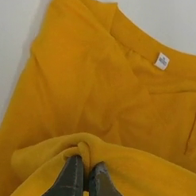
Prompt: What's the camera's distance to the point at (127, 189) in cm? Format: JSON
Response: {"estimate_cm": 16.7}

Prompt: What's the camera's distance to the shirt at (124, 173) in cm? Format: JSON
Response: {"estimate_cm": 16.5}

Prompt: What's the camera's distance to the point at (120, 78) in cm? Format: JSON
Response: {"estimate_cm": 34.7}

